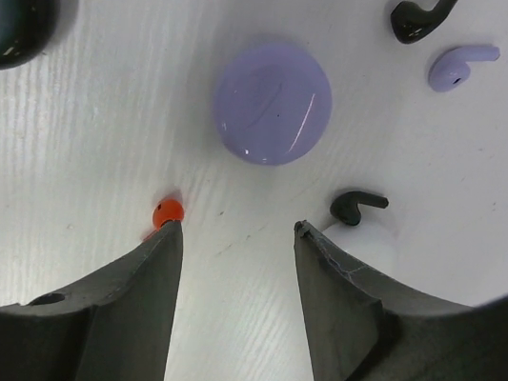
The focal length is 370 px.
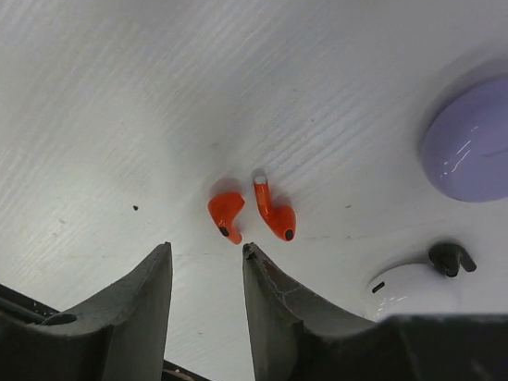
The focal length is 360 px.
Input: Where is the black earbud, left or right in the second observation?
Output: right
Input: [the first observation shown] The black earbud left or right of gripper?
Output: right
